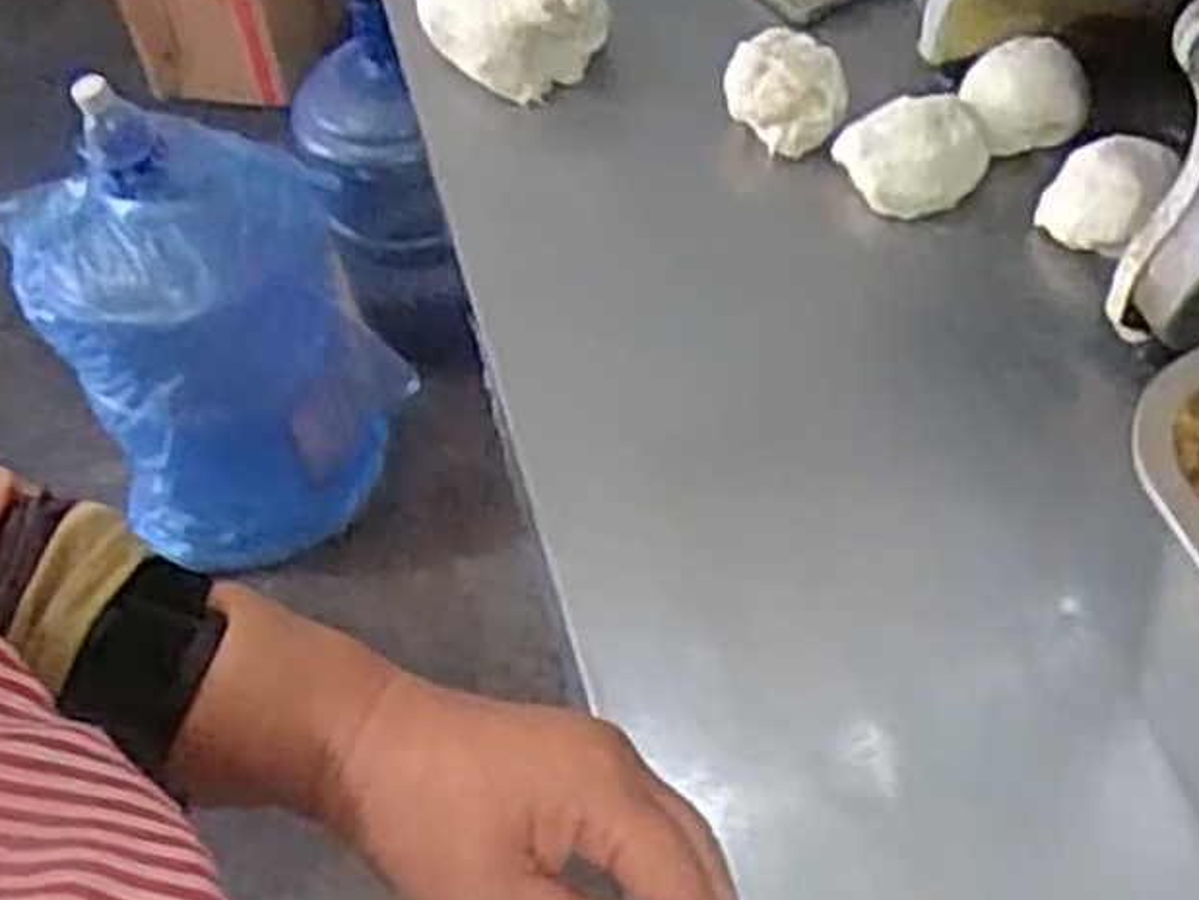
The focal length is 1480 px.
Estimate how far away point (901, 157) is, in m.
0.749
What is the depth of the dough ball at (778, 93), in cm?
80.5
